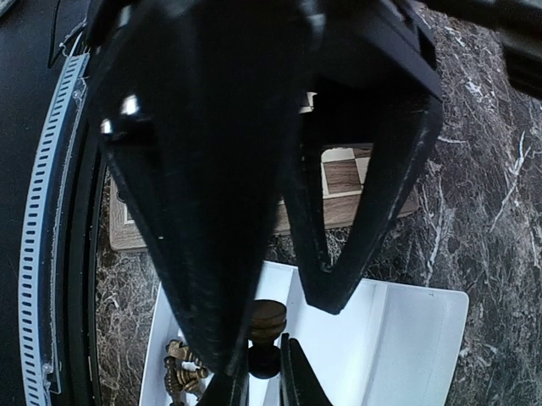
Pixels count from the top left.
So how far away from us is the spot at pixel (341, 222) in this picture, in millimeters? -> ~239 millimetres
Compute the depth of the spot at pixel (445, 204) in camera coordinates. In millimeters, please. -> ~261 millimetres
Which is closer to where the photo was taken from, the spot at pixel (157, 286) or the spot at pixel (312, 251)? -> The spot at pixel (312, 251)
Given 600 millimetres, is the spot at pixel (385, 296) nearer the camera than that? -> Yes
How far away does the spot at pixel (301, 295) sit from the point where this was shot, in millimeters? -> ~246 millimetres
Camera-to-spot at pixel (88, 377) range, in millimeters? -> ~233 millimetres
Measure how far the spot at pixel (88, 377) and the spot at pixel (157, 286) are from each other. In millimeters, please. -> ~140 millimetres
